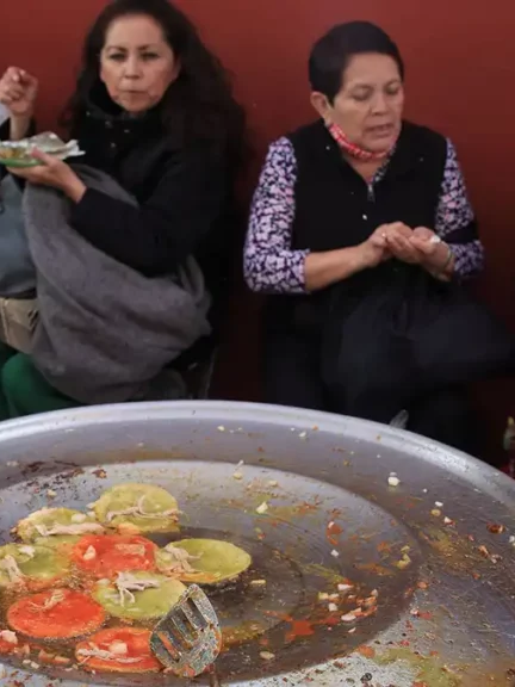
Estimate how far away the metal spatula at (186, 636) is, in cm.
125.9
